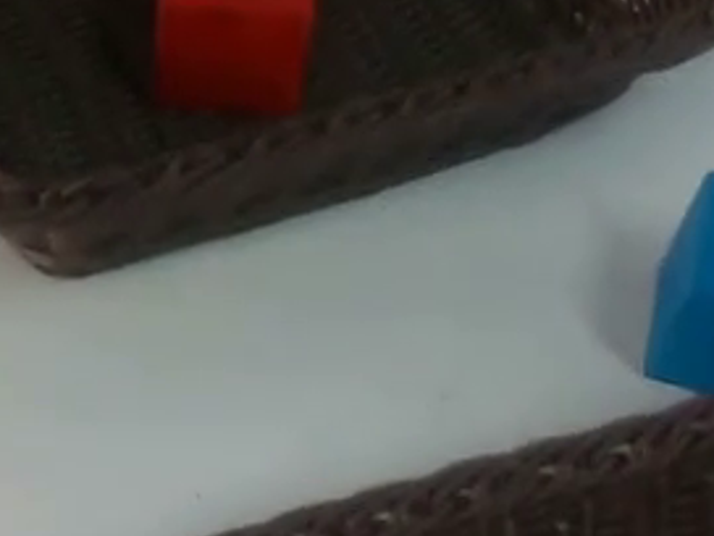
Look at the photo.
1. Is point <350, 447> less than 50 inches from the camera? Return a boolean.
true
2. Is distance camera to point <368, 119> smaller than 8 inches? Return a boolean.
false
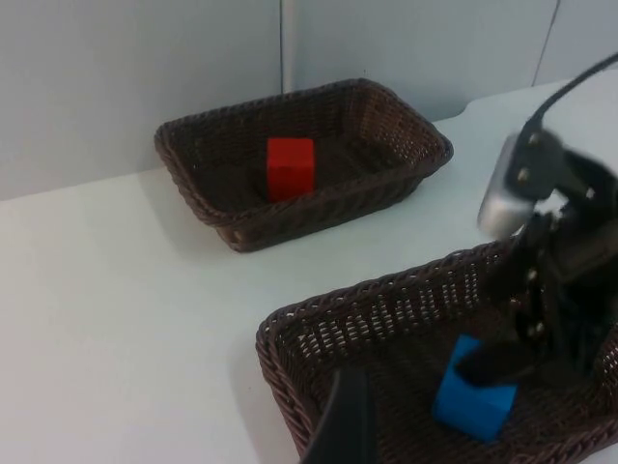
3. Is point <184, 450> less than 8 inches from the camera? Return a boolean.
false
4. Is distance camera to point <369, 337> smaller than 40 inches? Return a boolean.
true
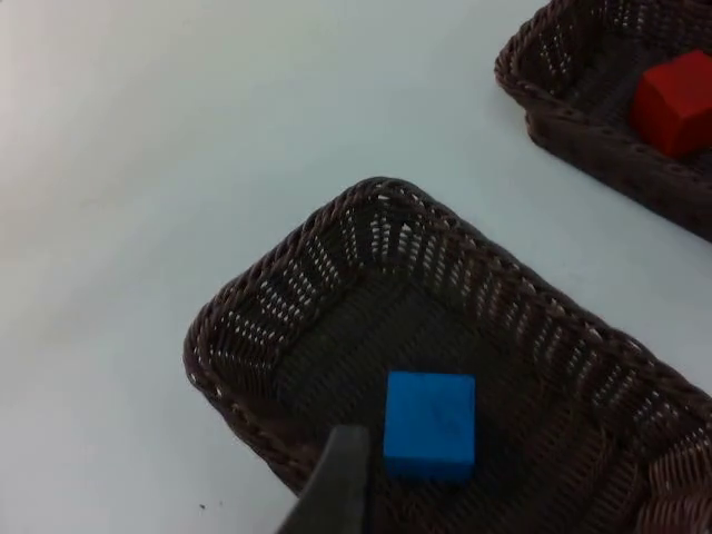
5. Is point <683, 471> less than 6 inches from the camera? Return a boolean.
false
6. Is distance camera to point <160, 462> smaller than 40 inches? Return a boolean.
true
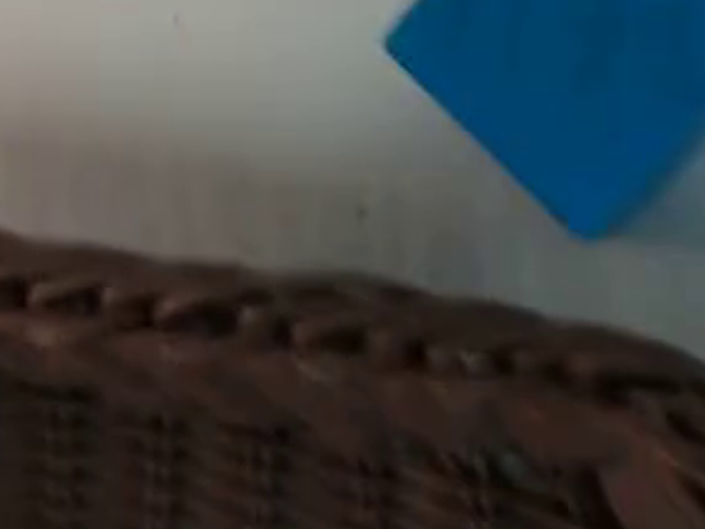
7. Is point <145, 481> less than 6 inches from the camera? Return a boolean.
false
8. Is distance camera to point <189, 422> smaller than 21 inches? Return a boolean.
true
